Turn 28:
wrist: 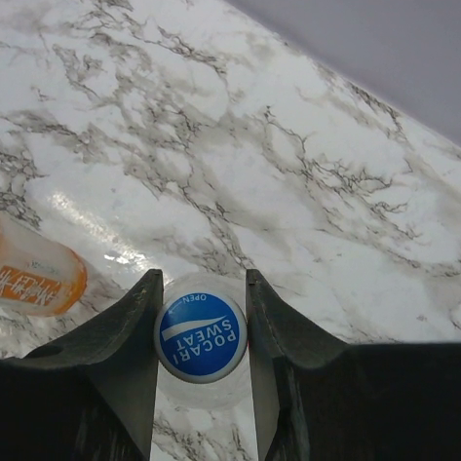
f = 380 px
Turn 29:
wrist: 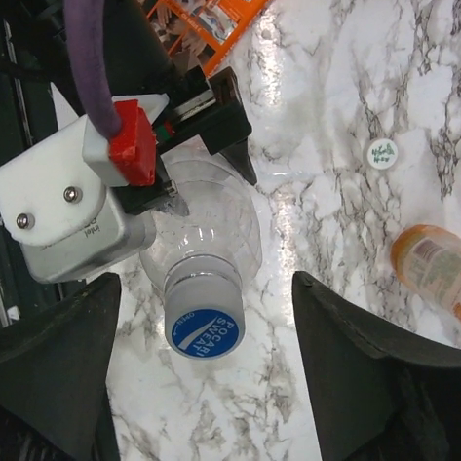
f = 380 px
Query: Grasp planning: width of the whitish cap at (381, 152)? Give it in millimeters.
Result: 30 mm
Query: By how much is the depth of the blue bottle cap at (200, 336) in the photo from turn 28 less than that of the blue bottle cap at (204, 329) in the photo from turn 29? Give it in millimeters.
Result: 21 mm
